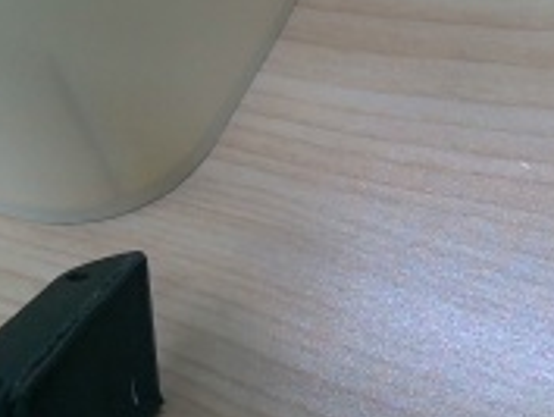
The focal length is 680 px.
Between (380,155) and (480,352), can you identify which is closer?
(480,352)

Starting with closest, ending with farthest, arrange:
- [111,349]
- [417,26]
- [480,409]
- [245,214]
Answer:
[111,349] < [480,409] < [245,214] < [417,26]

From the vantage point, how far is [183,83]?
11.4 centimetres

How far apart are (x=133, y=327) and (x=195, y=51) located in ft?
0.171

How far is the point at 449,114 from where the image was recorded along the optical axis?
127 millimetres

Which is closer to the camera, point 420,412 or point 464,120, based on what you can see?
point 420,412

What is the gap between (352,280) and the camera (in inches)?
4.37

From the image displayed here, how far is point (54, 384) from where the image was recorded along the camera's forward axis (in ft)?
0.215

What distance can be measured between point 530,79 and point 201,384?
8.4cm

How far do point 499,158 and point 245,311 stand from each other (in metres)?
0.053

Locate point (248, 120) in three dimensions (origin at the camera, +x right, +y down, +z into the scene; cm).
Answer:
(-0.5, -1.6, 13.1)

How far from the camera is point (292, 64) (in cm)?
13.7

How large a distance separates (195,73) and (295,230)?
3.1cm

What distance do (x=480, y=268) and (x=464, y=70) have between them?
0.144ft

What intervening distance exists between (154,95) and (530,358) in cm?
7.1

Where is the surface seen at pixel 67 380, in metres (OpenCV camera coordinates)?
(-0.020, 0.017, 0.068)

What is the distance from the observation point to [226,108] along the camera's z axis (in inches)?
5.11

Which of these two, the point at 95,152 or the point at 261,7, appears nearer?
the point at 95,152

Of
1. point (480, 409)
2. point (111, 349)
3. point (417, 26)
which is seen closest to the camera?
point (111, 349)

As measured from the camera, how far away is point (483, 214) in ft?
0.378

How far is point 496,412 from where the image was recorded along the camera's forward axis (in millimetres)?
97

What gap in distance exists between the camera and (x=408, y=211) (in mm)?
117

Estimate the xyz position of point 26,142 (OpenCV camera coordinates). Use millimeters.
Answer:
(-36, -9, 104)
